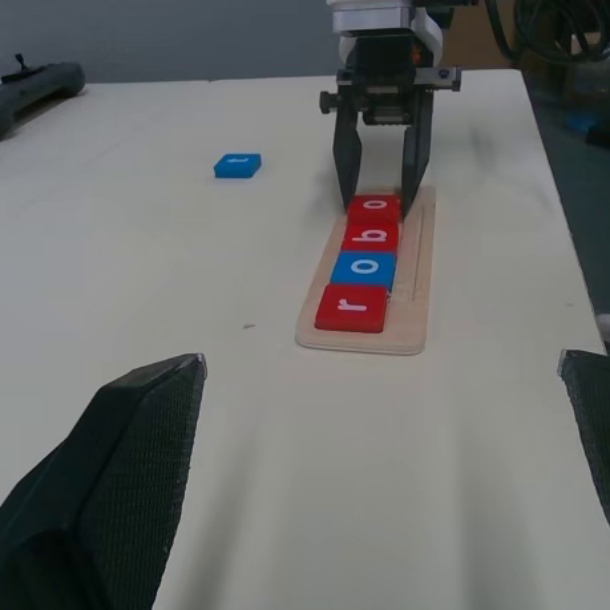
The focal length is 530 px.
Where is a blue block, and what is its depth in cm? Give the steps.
Pixel: (237, 164)
Opposite edges: (214, 166), (261, 166)
Apparent size = 261 − 214 = 47 px
True size ≈ 3.8 cm
Depth = focal length × true size ÷ apparent size = 530 × 3.8 ÷ 47 = 42.9 cm
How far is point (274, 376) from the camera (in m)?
0.236
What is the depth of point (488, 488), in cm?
18.1
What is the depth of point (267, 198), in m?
0.385
